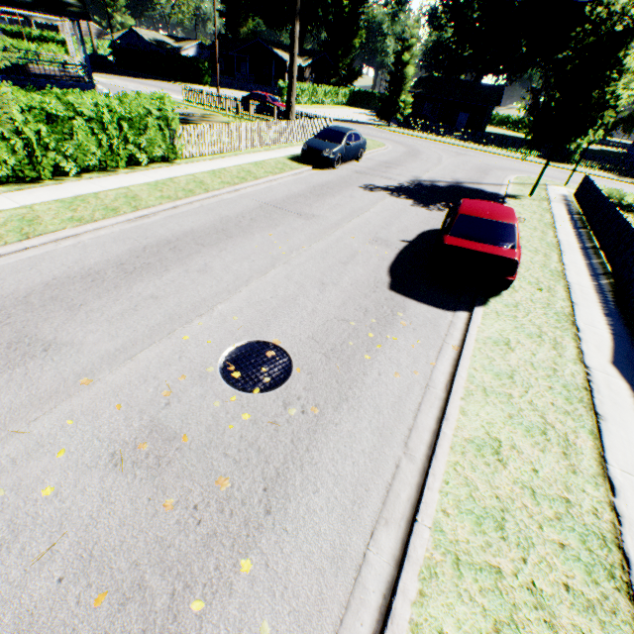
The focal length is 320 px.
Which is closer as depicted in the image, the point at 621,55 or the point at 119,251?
the point at 119,251

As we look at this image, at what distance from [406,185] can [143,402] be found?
1525 cm

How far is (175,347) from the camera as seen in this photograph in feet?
16.7

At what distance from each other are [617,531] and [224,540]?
14.4 ft

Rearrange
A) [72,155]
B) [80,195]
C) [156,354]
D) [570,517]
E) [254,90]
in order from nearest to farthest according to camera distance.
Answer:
[570,517], [156,354], [80,195], [72,155], [254,90]

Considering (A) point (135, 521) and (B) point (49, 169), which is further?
(B) point (49, 169)

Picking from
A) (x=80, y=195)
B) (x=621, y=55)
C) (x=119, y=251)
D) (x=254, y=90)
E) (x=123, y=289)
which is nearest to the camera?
(x=123, y=289)

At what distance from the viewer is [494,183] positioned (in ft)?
62.3

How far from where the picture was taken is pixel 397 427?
448cm

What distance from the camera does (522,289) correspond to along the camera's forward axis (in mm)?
8133

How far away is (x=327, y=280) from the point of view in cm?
737

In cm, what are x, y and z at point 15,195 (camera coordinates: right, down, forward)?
(-811, -326, 852)

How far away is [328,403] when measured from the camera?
4629 mm

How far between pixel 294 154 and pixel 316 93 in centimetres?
3690

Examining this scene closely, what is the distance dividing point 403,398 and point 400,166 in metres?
17.9

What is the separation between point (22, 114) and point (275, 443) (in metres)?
11.7

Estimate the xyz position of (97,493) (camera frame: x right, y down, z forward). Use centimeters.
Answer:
(-229, 185, 331)

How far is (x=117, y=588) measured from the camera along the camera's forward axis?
109 inches

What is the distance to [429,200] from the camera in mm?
14016

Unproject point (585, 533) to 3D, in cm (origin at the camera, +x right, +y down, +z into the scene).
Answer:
(302, 243, 356)

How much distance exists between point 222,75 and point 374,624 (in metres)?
75.3

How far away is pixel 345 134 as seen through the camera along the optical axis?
16.4 metres

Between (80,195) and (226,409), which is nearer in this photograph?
(226,409)
